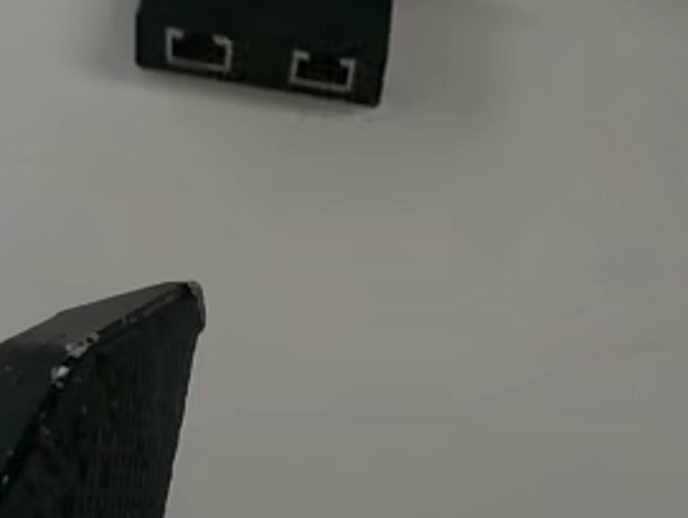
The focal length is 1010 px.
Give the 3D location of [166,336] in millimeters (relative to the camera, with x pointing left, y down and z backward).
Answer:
(16, 7, -93)

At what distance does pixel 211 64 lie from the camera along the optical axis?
20.9 cm

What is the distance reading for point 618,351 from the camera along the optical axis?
193 mm

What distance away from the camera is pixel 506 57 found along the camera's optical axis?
22.8 cm

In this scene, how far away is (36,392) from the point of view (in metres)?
0.072

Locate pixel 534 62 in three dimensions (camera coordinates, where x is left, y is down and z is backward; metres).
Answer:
(-0.044, -0.046, -0.228)

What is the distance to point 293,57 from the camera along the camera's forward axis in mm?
206

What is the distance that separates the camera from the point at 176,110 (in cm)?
20.9

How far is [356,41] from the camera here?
0.204 metres

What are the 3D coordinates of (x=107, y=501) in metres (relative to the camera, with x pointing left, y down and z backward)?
(0.017, 0.018, -0.077)

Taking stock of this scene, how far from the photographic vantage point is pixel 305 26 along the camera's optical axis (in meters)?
0.205

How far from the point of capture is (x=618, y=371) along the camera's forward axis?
190mm

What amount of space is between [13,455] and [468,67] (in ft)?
0.577
